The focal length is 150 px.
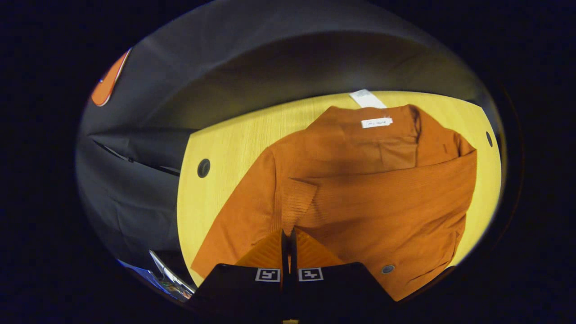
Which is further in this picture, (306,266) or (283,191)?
(283,191)

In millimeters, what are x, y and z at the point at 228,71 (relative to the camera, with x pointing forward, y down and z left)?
(150, -150, 86)

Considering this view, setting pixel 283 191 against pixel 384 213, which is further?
pixel 283 191

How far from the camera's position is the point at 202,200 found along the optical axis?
0.31 m

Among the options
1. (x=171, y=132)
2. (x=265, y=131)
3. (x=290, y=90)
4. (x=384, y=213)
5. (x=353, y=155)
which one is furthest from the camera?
(x=171, y=132)

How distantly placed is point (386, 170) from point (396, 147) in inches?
1.99

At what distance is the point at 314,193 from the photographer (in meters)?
0.20

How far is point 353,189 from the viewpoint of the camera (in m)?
0.19

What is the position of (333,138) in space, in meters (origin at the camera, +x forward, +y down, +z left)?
(0.215, -0.047, -0.070)

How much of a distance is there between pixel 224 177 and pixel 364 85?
1.201 ft

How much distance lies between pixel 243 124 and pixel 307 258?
0.33m

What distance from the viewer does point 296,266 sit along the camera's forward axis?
73 mm

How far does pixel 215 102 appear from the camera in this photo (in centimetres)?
23.8

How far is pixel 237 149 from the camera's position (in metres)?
0.31

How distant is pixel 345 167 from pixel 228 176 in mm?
235

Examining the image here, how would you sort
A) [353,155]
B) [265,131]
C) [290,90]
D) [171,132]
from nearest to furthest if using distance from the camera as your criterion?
[353,155]
[290,90]
[265,131]
[171,132]

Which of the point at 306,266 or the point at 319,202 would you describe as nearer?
the point at 306,266

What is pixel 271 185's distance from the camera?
0.24 metres

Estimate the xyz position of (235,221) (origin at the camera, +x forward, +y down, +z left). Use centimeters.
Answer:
(24.7, 12.2, 10.3)

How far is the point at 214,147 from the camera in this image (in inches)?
13.48

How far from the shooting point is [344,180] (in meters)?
0.20

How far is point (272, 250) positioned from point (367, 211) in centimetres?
14.2

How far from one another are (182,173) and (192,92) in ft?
1.06
